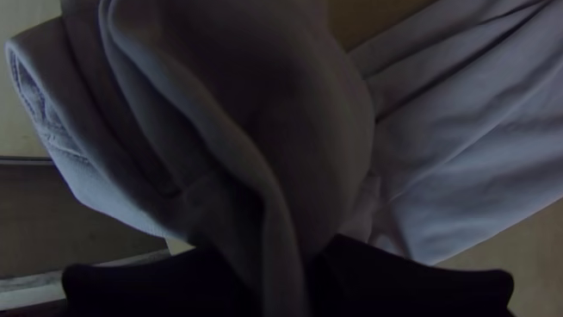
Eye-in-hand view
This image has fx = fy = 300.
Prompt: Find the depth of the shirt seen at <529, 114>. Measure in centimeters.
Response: In camera coordinates, the shirt seen at <529, 114> has a depth of 17.1 cm.

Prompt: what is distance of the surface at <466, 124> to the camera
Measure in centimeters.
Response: The surface at <466, 124> has a depth from the camera of 19.4 cm.

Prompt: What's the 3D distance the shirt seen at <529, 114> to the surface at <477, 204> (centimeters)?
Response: The shirt seen at <529, 114> and the surface at <477, 204> sit about 8.5 cm from each other.

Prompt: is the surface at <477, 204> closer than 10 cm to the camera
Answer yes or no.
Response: No.

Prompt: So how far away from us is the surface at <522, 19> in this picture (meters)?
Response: Seen from the camera, the surface at <522, 19> lies at a depth of 0.162 m.

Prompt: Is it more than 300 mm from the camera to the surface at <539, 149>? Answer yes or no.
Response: No.

